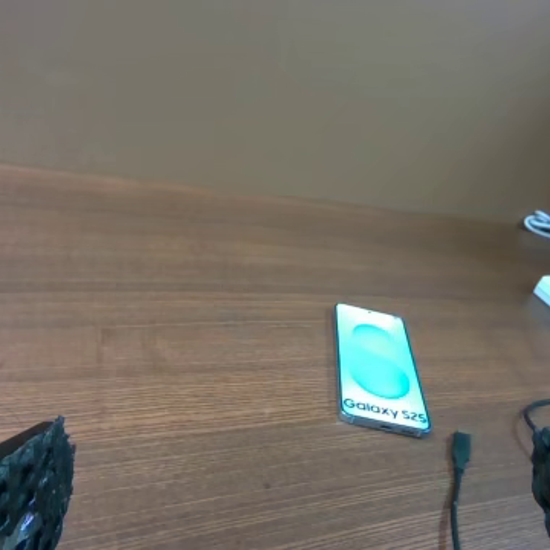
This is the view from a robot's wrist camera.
**Question:** Am I to the right of the phone, meaning I should slide left?
**Answer:** Nope

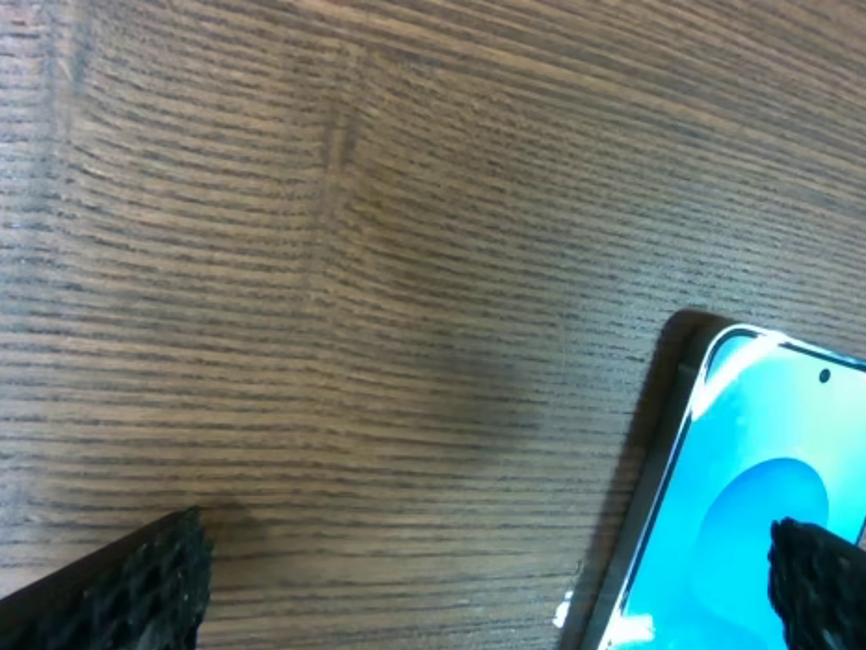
**Question:** Am I to the right of the phone, meaning I should slide left?
**Answer:** Nope

